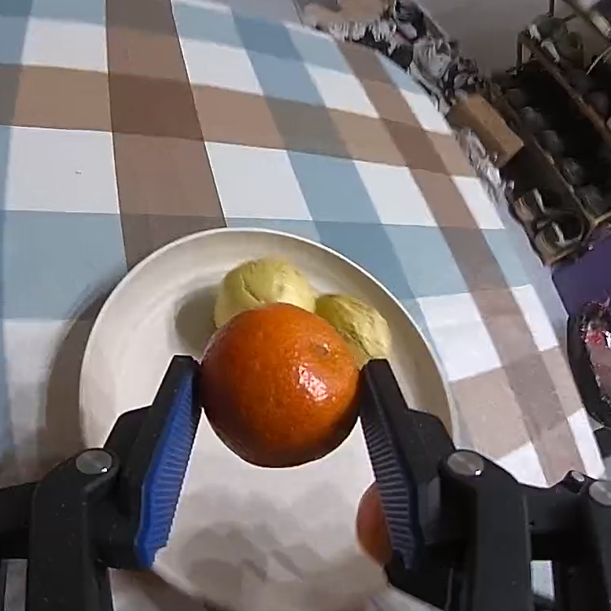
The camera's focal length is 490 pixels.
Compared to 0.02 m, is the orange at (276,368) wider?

yep

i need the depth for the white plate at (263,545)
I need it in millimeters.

190 mm

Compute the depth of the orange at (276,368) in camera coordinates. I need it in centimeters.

10.0 cm

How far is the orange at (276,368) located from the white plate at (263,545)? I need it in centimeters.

14.2 cm

